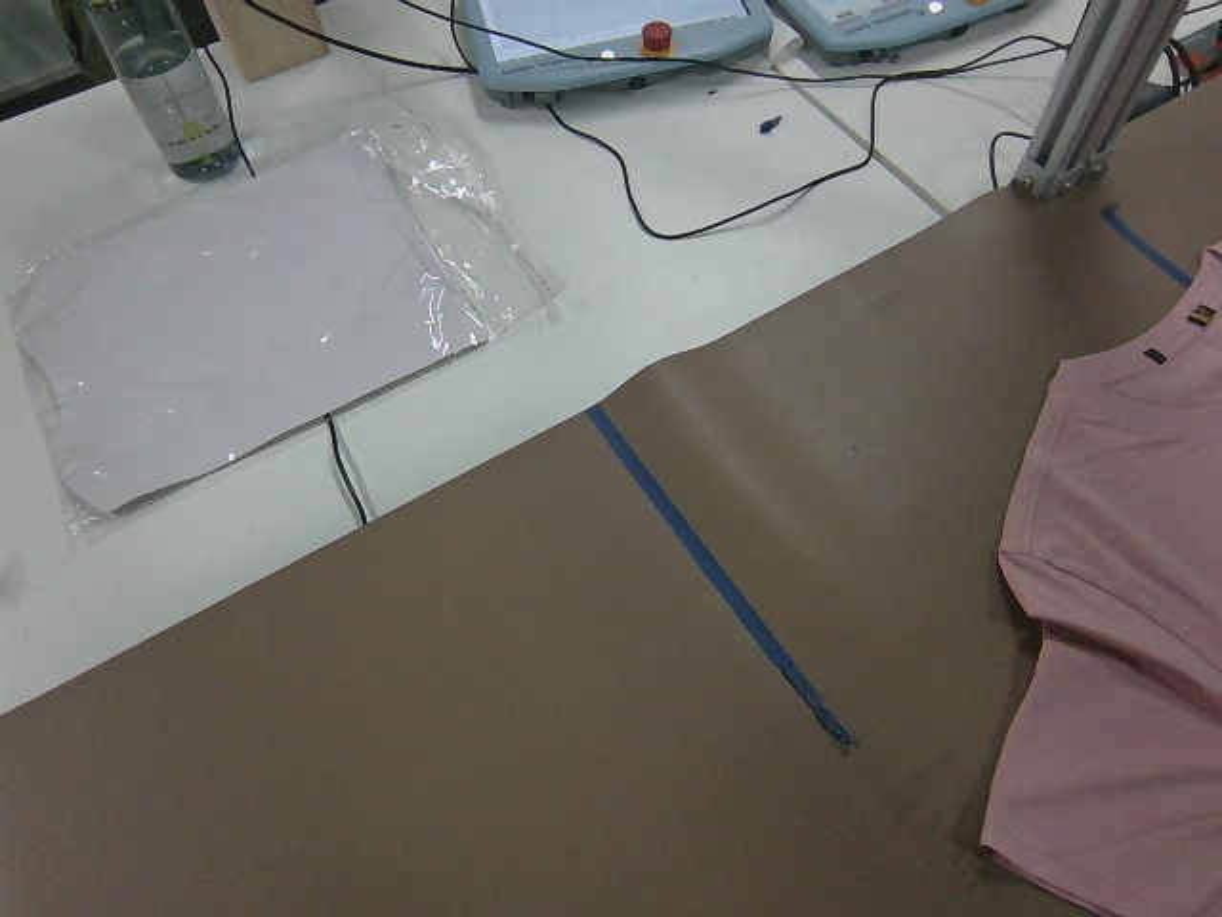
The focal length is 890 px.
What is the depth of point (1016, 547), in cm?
50.4
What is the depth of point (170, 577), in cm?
62.9
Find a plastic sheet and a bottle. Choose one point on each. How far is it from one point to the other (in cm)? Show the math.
Plastic sheet: at (205, 329), depth ≈ 73.8 cm
Bottle: at (142, 33), depth ≈ 73.4 cm
Offset across the image ≈ 25.1 cm
Depth offset = 73.8 - 73.4 = 0.4 cm
Straight-line distance = √(offset across the image² + depth offset²) = √(25.1² + 0.4²) = 25.1 cm
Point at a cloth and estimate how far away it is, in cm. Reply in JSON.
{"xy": [1104, 803], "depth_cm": 43.4}
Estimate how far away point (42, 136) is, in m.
0.884
